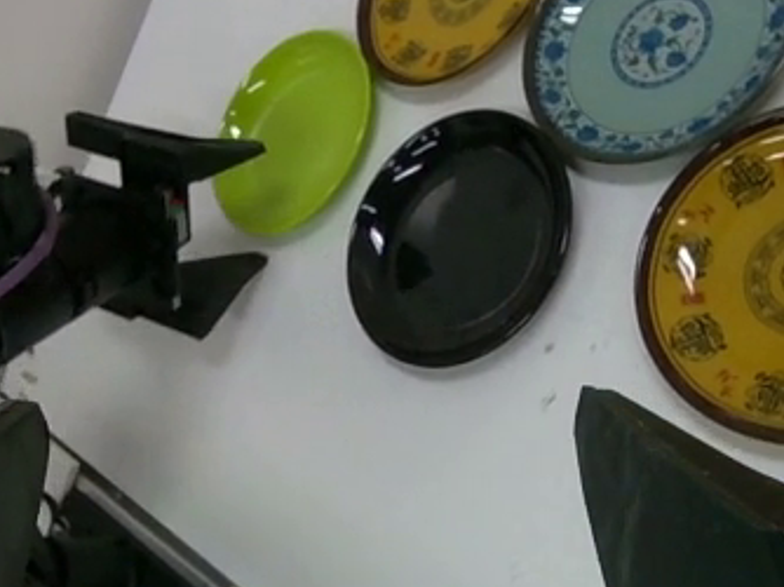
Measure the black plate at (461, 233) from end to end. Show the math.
Actual size ≈ 14.8 cm
Endpoints: (460, 113), (460, 365)
Size in pixels = 365 − 113 = 252 px
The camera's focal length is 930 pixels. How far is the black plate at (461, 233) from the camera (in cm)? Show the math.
Distance = focal length × actual size / size in pixels = 930 × 14.8 / 252 = 54.6 cm
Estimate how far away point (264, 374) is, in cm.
61.1
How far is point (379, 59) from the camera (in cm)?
60.8
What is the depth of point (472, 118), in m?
0.53
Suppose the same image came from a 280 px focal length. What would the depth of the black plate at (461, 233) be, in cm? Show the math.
Distance = focal length × actual size / size in pixels = 280 × 14.8 / 252 = 16.4 cm
